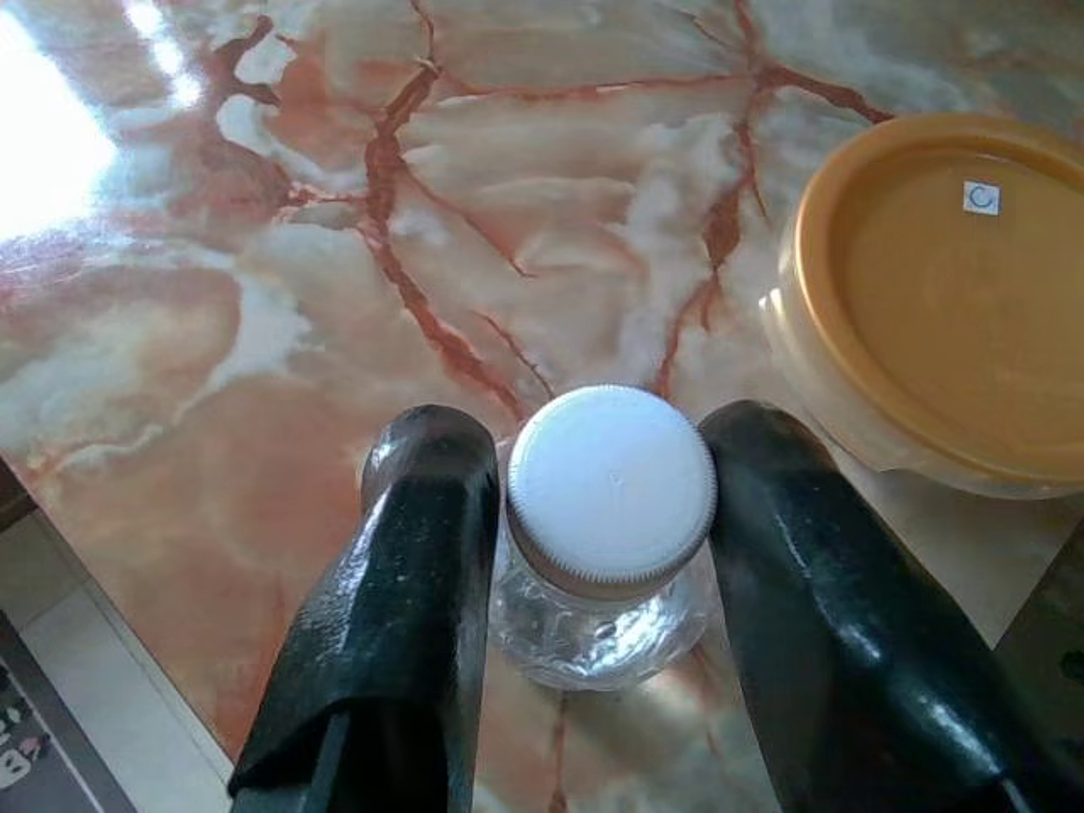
With the gripper opened to 4.8 cm, will the white cap fit between the fingers? Yes or no?
Answer:
yes
How far away from the viewer does the white cap sit?
Answer:
9.3 cm
Tell me the distance from the viewpoint to the clamped white-capped bottle.
Answer:
8.9 cm
